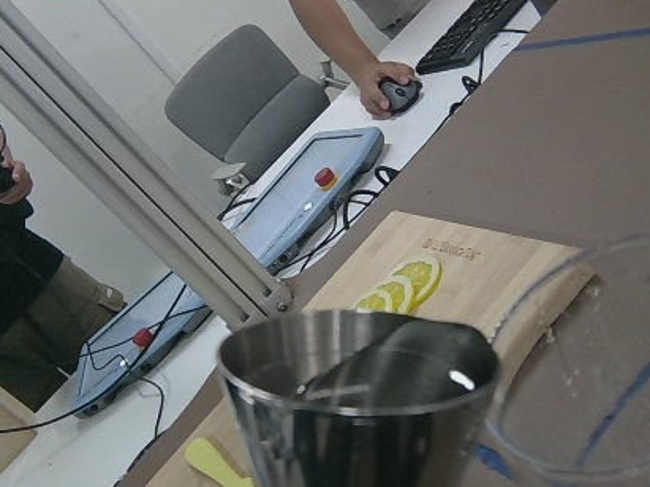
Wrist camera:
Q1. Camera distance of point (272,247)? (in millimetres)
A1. It's roughly 1059 millimetres from the lens.

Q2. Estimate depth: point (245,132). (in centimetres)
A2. Point (245,132) sits about 230.2 centimetres away.

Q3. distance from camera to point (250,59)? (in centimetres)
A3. About 234.1 centimetres from the camera.

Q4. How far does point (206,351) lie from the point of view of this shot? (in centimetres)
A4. Somewhere near 102.5 centimetres.

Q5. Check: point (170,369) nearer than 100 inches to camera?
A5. yes

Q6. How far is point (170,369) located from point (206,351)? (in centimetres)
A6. ~7.7 centimetres

